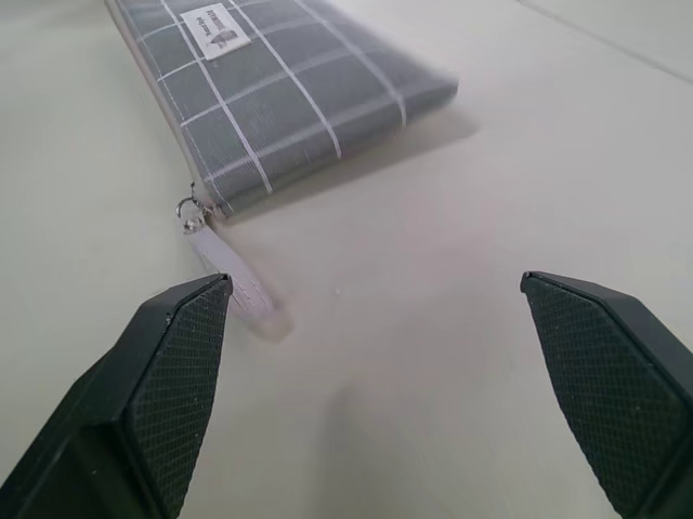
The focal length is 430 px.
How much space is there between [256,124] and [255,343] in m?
0.096

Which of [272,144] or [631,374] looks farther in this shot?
[272,144]

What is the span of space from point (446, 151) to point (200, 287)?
0.145 m

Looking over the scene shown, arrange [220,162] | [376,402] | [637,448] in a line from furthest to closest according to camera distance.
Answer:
[220,162]
[376,402]
[637,448]

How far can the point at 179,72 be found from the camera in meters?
0.207

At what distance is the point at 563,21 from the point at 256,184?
25.1 centimetres

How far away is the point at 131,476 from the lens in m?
0.059

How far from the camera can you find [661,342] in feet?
0.212

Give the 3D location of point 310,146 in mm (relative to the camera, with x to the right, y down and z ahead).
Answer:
(-13, -47, 179)

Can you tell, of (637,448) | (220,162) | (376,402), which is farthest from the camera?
(220,162)

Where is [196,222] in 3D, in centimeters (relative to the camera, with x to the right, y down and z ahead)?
(-5.8, -1.5, 17.1)

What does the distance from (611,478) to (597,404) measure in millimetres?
11

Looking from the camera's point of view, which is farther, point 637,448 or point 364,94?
point 364,94

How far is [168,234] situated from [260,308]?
54 mm

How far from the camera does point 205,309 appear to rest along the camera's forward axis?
3.34 inches

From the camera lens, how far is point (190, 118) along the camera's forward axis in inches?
7.42

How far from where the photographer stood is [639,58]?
9.85 inches

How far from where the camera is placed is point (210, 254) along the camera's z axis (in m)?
0.162

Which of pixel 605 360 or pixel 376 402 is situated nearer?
pixel 605 360

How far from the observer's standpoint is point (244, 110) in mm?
189

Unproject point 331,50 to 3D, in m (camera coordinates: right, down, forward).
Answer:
(-0.005, -0.104, 0.211)

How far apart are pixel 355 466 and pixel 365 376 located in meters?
0.027

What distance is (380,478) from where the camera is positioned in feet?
0.355
